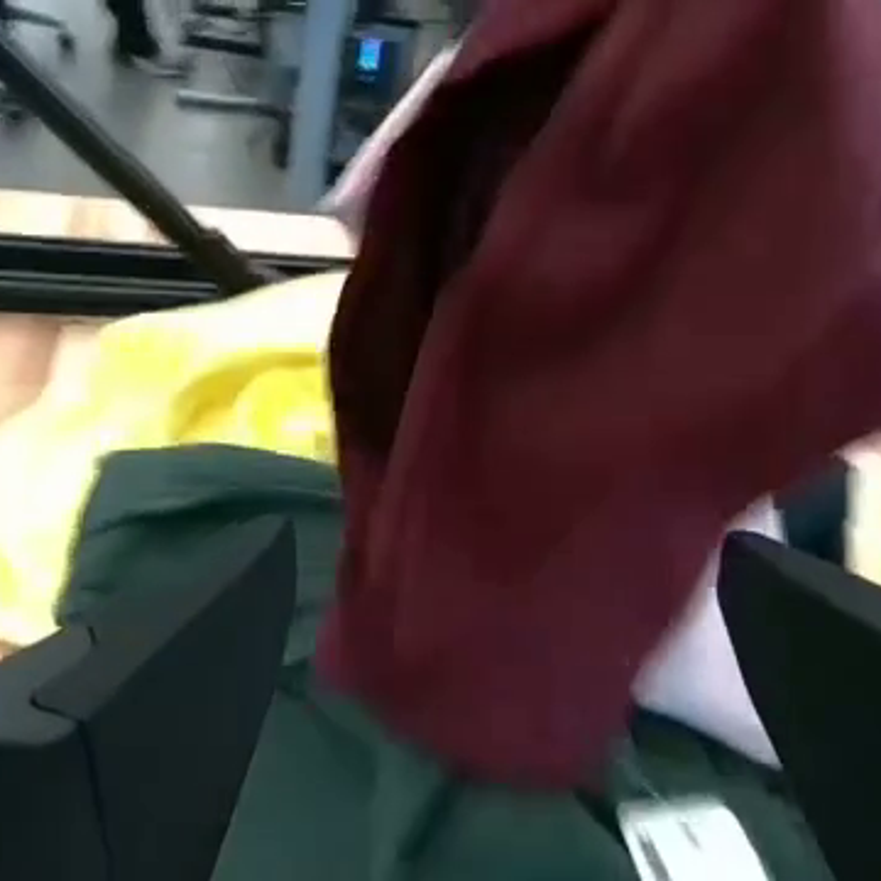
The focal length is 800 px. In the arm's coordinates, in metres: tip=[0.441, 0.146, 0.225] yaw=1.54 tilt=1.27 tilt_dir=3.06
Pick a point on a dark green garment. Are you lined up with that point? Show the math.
Dark green garment: at (353, 808)
Where the gripper would land if lowered vertically: below the picture
Offset right in the picture ≈ -0.012 m
Offset up in the picture ≈ 0.023 m
Picture right, in the arm's axes = (cos(yaw), sin(yaw)) = (cos(1.54), sin(1.54)) = (0.031, 1.000)
Picture up, in the arm's axes = (-sin(yaw), cos(yaw)) = (-1.000, 0.031)
Move = offset right × picture right + offset up × picture up = -0.012 × (0.031, 1.000) + 0.023 × (-1.000, 0.031) = (-0.023, -0.011) m
Goal = tip + move = (0.441, 0.146) + (-0.023, -0.011) = (0.418, 0.135) m
Length of the move = √((-0.023)² + (-0.011)²) = 0.025 m
Lined up (within 0.02 m)? 0.025 ≥ 0.02, so no
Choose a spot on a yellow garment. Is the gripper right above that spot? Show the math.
Yellow garment: at (201, 375)
Where the gripper would land if lowered vertically: below the picture
Offset right in the picture ≈ -0.087 m
Offset up in the picture ≈ 0.192 m
Picture right, in the arm's axes = (cos(yaw), sin(yaw)) = (cos(1.54), sin(1.54)) = (0.031, 1.000)
Picture up, in the arm's axes = (-sin(yaw), cos(yaw)) = (-1.000, 0.031)
Move = offset right × picture right + offset up × picture up = -0.087 × (0.031, 1.000) + 0.192 × (-1.000, 0.031) = (-0.195, -0.081) m
Goal = tip + move = (0.441, 0.146) + (-0.195, -0.081) = (0.246, 0.065) m
Length of the move = √((-0.195)² + (-0.081)²) = 0.211 m
Lined up (within 0.02 m)? 0.211 ≥ 0.02, so no
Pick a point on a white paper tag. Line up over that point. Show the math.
White paper tag: at (686, 835)
Where the gripper would land if lowered vertically: below the picture
Offset right in the picture ≈ 0.071 m
Offset up in the picture ≈ 0.020 m
Picture right, in the arm's axes = (cos(yaw), sin(yaw)) = (cos(1.54), sin(1.54)) = (0.031, 1.000)
Picture up, in the arm's axes = (-sin(yaw), cos(yaw)) = (-1.000, 0.031)
Move = offset right × picture right + offset up × picture up = 0.071 × (0.031, 1.000) + 0.020 × (-1.000, 0.031) = (-0.018, 0.072) m
Goal = tip + move = (0.441, 0.146) + (-0.018, 0.072) = (0.423, 0.218) m
Length of the move = √((-0.018)² + 0.072²) = 0.074 m
Already lined up (within 0.02 m)? 0.074 ≥ 0.02, so no
